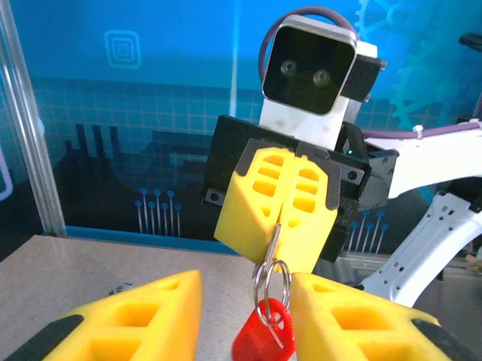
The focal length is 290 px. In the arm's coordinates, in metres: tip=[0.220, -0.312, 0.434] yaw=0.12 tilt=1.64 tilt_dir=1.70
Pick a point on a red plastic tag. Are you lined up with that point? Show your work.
Red plastic tag: pixel (254, 344)
Where the gripper would land if lowered straight down: (241, 342)
Error right in the image ≈ 0.005 m
Error up in the image ≈ 0.000 m
Image right, in the arm's axes = (cos(yaw), sin(yaw)) = (cos(0.12), sin(0.12)) = (0.993, 0.120)
Image up, in the arm's axes = (-sin(yaw), cos(yaw)) = (-0.120, 0.993)
Move = error right * image right + error up * image up = 0.005 * (0.993, 0.120) + 0.000 * (-0.120, 0.993) = (0.005, 0.001) m
Goal = tip + move = (0.220, -0.312) + (0.005, 0.001) = (0.225, -0.311) m
Distance to move = sqrt(0.005^2 + 0.001^2) = 0.005 m
Lined up (within 0.02 m)? 0.005 < 0.02, so yes
